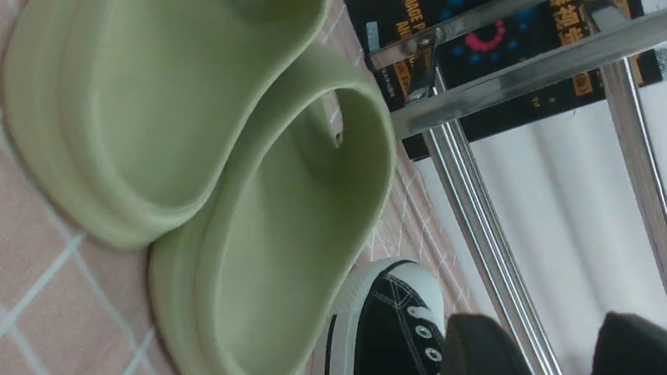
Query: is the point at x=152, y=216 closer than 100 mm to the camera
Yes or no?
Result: no
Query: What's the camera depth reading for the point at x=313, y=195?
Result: 397 mm
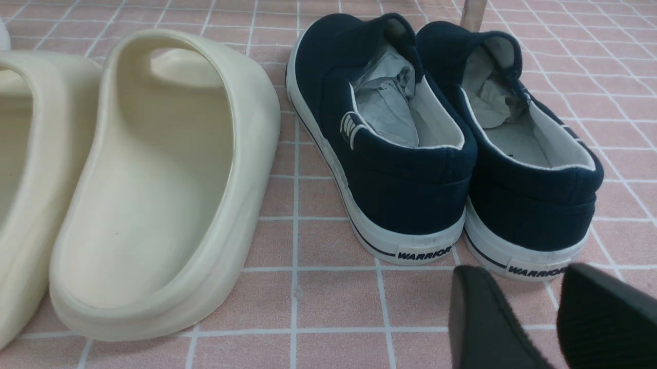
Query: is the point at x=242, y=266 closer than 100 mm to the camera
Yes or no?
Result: no
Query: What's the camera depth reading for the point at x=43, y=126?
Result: 279 mm
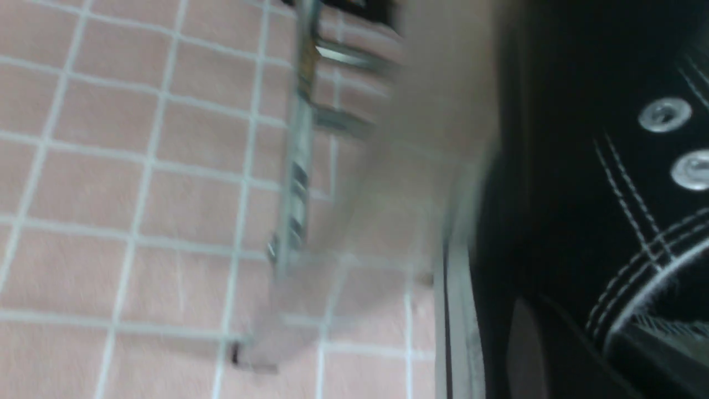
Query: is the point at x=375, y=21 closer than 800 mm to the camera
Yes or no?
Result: yes
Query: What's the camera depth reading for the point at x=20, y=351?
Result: 209 mm
